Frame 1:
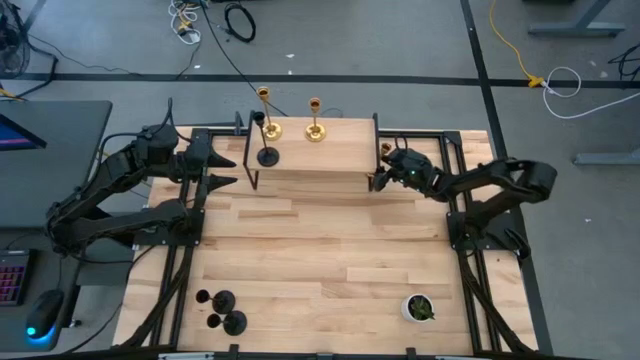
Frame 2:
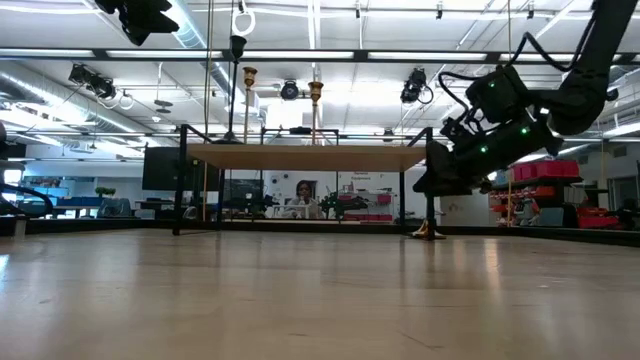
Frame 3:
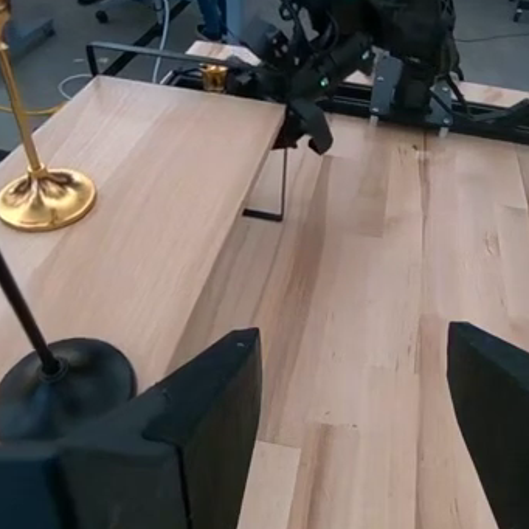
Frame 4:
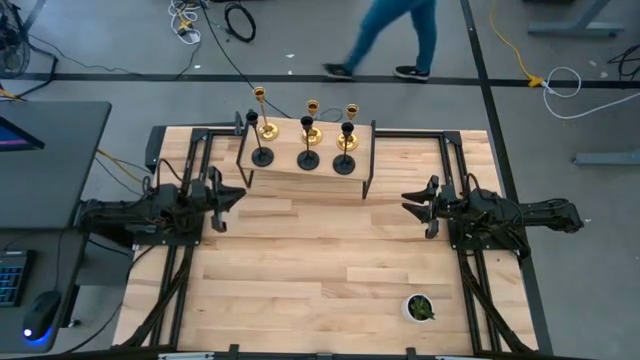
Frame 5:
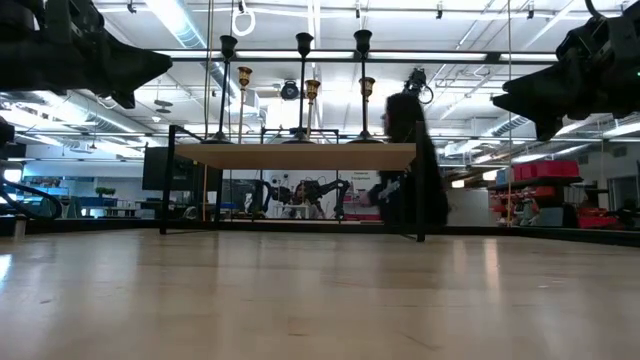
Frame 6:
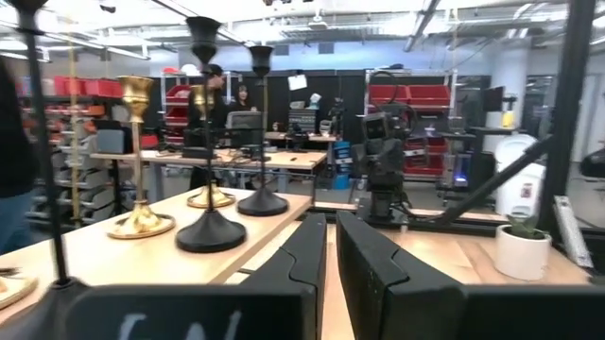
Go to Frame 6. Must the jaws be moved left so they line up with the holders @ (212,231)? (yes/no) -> Yes
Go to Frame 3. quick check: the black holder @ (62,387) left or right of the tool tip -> Left
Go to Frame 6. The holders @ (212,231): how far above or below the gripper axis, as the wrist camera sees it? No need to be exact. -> 10 cm down
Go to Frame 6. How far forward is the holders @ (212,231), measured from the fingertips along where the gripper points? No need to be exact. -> Approximately 15 cm
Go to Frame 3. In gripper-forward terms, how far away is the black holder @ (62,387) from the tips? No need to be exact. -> Approximately 13 cm
